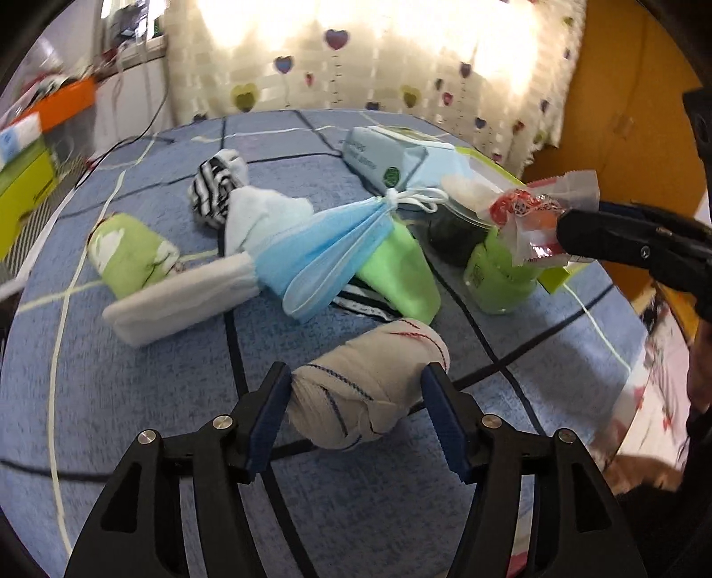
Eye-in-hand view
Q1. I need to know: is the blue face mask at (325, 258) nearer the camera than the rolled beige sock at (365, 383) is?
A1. No.

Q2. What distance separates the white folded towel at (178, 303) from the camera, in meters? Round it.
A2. Looks like 0.13 meters.

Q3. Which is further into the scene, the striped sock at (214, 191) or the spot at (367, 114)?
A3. The spot at (367, 114) is the farther one.

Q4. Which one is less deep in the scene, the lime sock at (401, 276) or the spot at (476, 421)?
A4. Looks like the spot at (476, 421).

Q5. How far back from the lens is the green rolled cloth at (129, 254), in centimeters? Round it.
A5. Roughly 14 centimeters from the viewpoint.

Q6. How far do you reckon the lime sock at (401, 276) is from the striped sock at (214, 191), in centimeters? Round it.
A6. It's about 15 centimeters.

